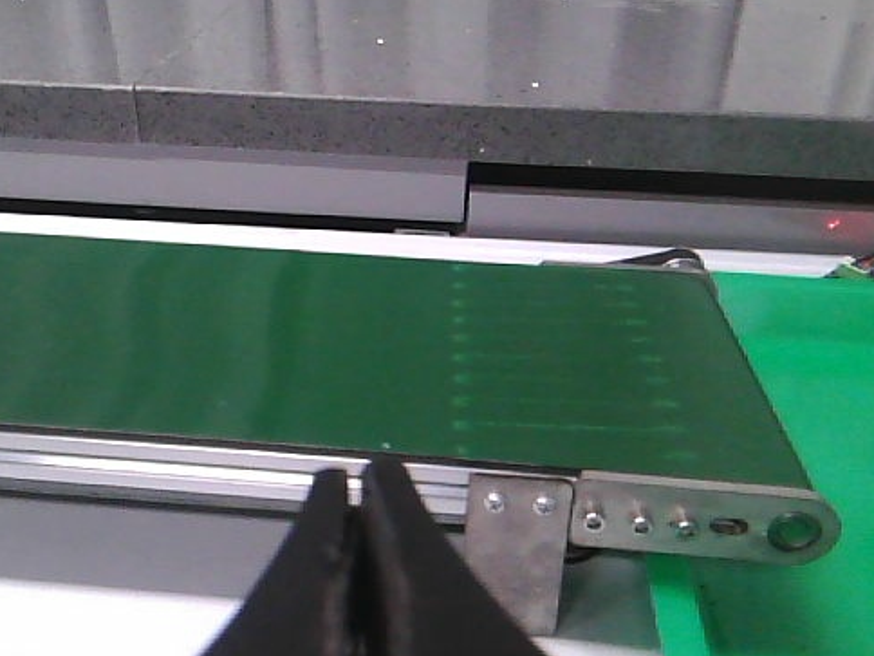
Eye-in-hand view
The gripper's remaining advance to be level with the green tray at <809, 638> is 14.9 centimeters.
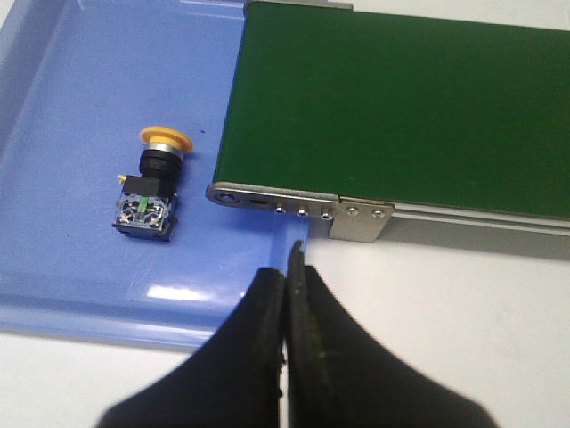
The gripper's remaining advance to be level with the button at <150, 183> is 18.5 centimeters.
